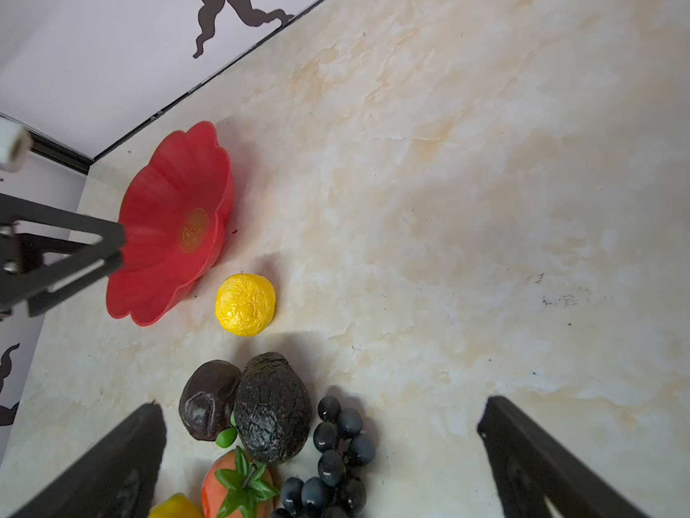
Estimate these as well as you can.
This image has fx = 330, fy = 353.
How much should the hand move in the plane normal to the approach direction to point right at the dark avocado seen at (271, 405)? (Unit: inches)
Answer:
1.5 in left and 5.0 in down
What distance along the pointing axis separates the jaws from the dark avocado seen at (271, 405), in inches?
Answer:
Roughly 4.0 in
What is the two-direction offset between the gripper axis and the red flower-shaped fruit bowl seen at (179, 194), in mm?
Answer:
199 mm left and 72 mm down
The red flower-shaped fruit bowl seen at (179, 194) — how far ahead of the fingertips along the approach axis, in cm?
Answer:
Roughly 36.0 cm
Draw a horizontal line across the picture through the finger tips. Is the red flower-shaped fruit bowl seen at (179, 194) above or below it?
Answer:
Above
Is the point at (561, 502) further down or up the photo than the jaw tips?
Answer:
Down
